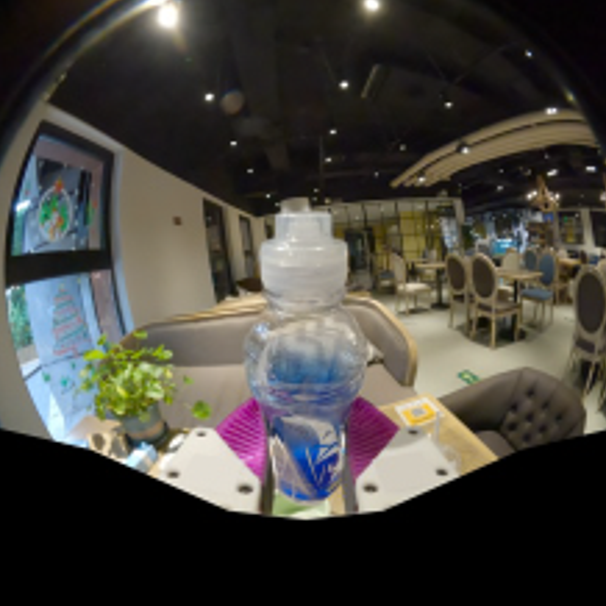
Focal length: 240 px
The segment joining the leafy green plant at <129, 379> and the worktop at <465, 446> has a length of 0.74 m.
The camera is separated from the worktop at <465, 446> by 0.35 m.
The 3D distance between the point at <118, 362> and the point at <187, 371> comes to 1.03 m.
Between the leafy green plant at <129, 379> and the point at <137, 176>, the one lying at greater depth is the point at <137, 176>.
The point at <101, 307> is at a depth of 1.34 m.
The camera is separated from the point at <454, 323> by 2.95 m.
